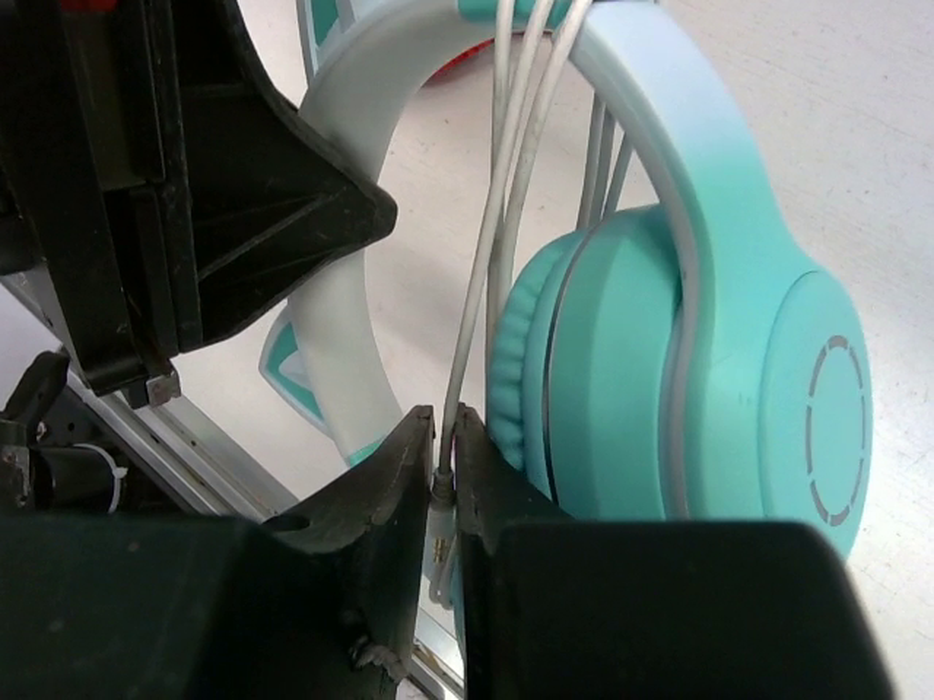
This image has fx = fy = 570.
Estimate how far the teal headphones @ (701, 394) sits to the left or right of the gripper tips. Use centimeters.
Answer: Right by 4.3 cm
